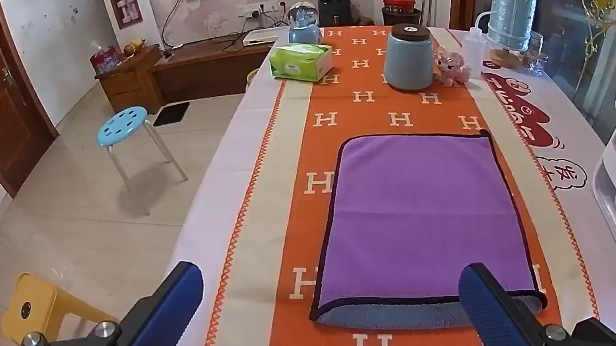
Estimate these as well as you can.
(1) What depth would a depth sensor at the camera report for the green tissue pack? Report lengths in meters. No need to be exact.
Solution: 0.70
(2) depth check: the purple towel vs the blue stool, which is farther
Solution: blue stool
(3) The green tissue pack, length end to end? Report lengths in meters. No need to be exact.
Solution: 0.16
